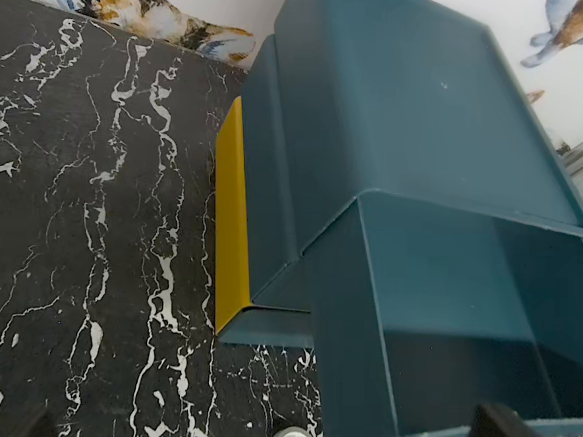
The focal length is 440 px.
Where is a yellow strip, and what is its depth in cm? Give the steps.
Location: (229, 147)
Opposite edges: (232, 103), (232, 317)
Size in the image = 317 - 103 = 214 px
Real size ~ 19.1 cm
Distance from the camera = focal length * real size / size in the image = 440 * 19.1 / 214 = 39.3 cm
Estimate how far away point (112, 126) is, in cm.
44.6
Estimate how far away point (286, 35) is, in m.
0.341
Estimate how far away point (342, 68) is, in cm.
26.5
